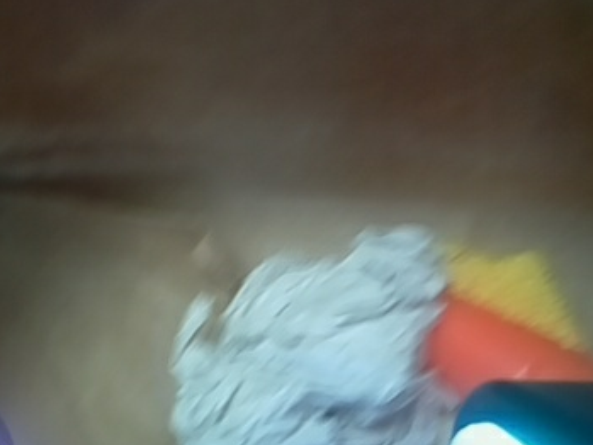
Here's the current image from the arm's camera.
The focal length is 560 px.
quick q: the yellow cloth at <519, 291> under 30 cm from the cam?
=> yep
Distance, pixel <201, 50> to the yellow cloth at <519, 291> in centimeters? Just the number.
=> 9.4
Range to pixel <311, 38> in centimeters? Just the number.
=> 12.7
Is pixel <201, 50> more distant from the camera than 7.5 cm?
=> yep
Report the depth value at pixel <192, 158>. Use centimeters. Just the number.
=> 15.7
What is the depth value of pixel <186, 77> in centimeters? Just the number.
=> 13.7
please estimate depth for pixel <118, 360>
Use centimeters. Just the number.
=> 14.5
